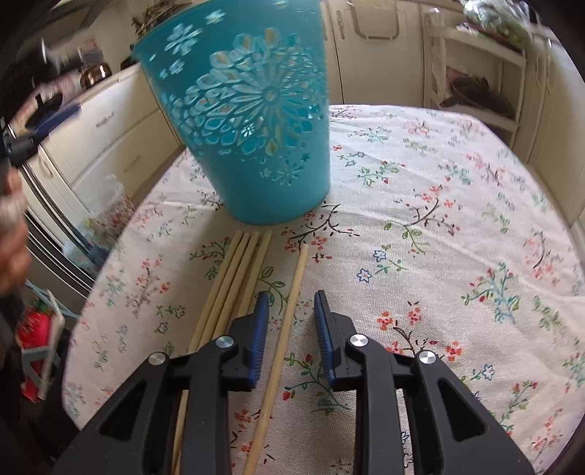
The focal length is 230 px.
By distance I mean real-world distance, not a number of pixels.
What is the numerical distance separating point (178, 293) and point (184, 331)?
3.3cm

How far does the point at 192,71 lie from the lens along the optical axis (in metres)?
0.078

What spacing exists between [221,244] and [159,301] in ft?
0.231

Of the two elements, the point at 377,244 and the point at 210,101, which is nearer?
the point at 210,101

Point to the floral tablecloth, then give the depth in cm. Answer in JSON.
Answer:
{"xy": [439, 220], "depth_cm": 15.0}

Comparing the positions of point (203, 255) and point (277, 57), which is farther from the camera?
point (203, 255)

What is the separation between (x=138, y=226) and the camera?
0.218m

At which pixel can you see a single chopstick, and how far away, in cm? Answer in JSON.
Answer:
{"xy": [287, 315], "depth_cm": 13.1}

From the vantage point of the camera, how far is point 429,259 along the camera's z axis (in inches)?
5.24

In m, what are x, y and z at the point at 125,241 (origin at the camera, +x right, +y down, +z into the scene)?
(-0.194, -0.004, 0.207)

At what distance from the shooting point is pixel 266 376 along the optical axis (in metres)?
0.109

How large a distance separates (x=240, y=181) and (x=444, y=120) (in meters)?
0.324

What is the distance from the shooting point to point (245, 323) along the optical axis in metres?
0.095

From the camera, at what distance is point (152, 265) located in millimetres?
178

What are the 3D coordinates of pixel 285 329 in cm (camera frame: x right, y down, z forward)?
(-0.4, 4.9, 12.5)

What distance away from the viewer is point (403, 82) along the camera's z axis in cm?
67.9

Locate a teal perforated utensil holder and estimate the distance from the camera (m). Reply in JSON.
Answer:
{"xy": [253, 114], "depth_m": 0.105}

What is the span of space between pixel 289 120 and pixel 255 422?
0.172 meters

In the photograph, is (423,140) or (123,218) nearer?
(423,140)

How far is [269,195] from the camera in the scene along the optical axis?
0.515 ft
